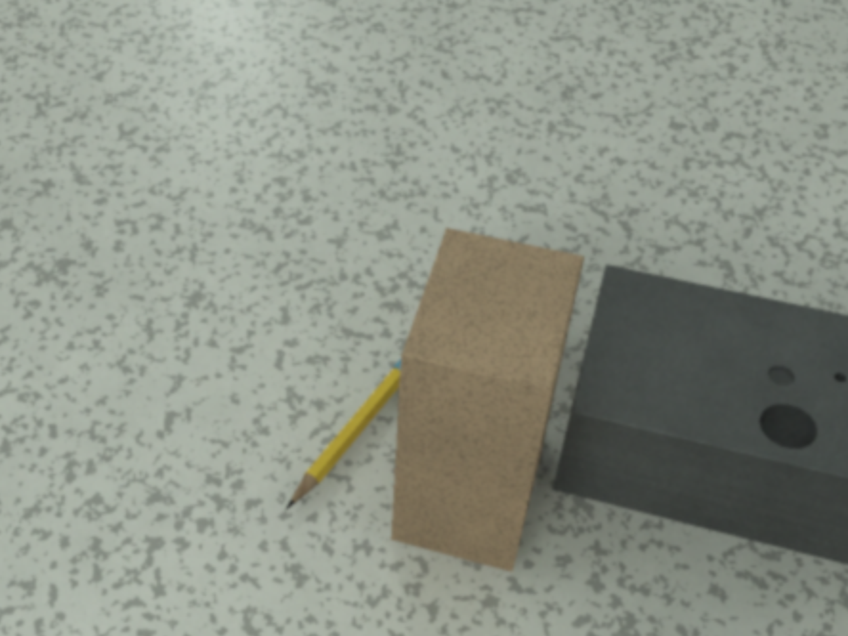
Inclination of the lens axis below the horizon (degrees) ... 49
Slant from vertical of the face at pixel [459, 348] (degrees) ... 90
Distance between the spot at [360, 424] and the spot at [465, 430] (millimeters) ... 115
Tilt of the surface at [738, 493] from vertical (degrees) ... 0
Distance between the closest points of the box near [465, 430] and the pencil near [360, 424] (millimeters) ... 21
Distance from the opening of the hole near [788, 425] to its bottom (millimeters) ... 12
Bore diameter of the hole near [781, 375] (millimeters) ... 11
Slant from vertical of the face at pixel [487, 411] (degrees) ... 0
